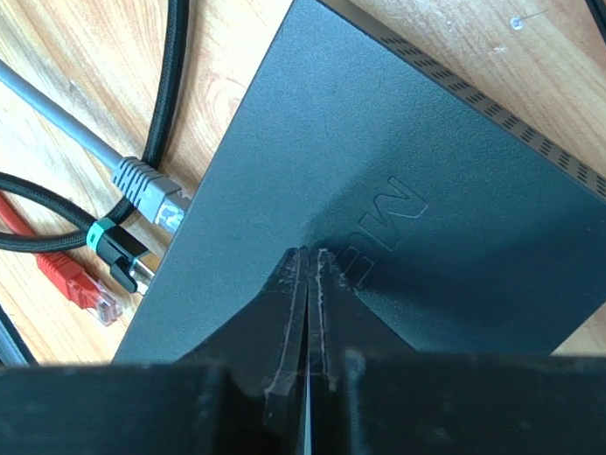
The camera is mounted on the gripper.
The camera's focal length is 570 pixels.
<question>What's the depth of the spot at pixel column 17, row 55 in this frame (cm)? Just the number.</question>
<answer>21.9</answer>
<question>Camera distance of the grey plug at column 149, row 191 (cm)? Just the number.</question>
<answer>18.3</answer>
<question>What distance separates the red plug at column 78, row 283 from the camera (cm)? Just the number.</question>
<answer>22.7</answer>
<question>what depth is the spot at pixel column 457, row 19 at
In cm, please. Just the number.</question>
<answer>14.3</answer>
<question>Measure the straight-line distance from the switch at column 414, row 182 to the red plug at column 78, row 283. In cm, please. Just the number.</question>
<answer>15.3</answer>
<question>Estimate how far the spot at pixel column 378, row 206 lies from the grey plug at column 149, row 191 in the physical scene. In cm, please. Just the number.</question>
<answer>8.1</answer>
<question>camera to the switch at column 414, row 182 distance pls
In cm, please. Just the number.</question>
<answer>13.3</answer>
